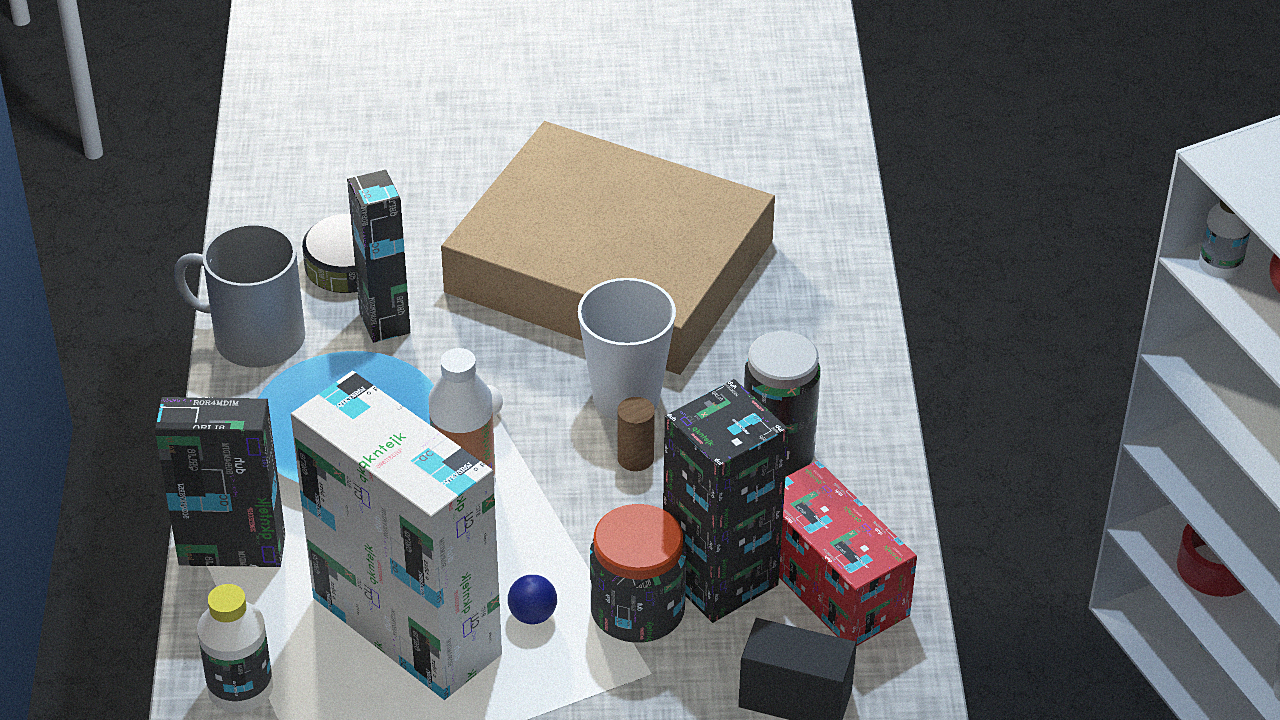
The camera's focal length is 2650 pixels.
In camera coordinates, the spot at (321, 421) has a depth of 2.1 meters.
In camera coordinates, the box at pixel (843, 557) has a depth of 2.2 meters.
In camera coordinates, the jar at pixel (638, 573) has a depth of 2.2 meters.
In camera coordinates, the cup at pixel (626, 340) has a depth of 2.5 meters.
In camera coordinates, the cylinder at pixel (635, 433) has a depth of 2.4 meters.
In camera coordinates, the spot at (1147, 195) has a depth of 4.1 meters.
